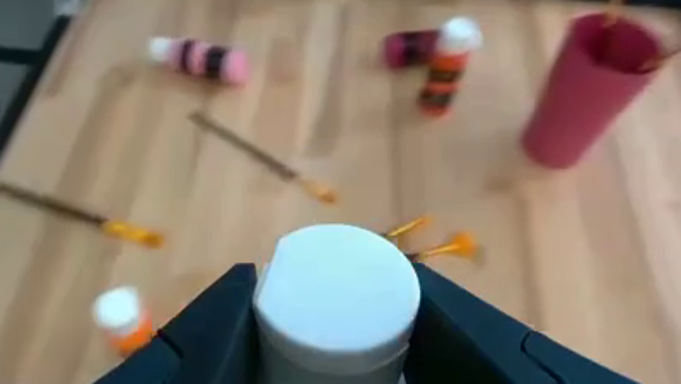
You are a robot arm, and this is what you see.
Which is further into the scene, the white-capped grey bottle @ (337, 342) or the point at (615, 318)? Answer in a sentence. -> Between the point at (615, 318) and the white-capped grey bottle @ (337, 342), the one that lies farther from the camera is the point at (615, 318).
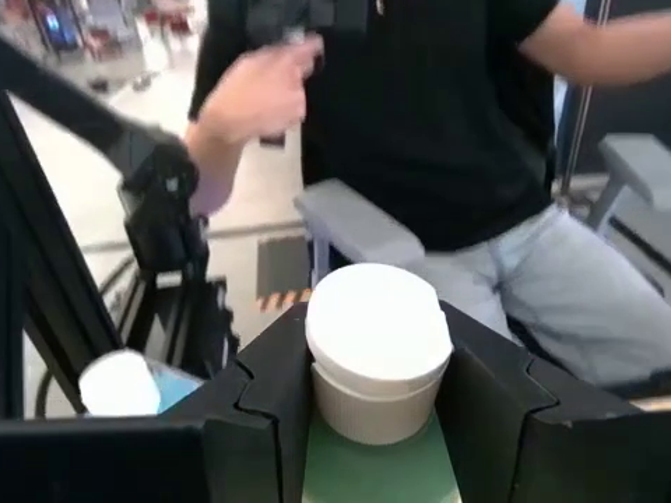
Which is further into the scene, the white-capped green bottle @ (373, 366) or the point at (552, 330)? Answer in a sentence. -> Between the point at (552, 330) and the white-capped green bottle @ (373, 366), the one that lies farther from the camera is the point at (552, 330).
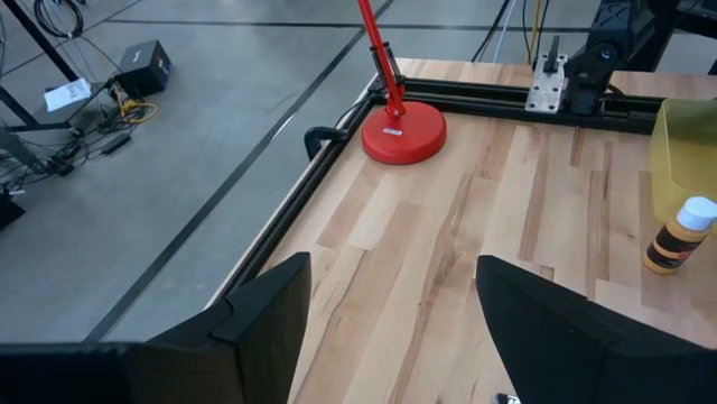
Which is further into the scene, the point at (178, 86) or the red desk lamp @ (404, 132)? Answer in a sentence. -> Between the red desk lamp @ (404, 132) and the point at (178, 86), the one that lies farther from the camera is the point at (178, 86).
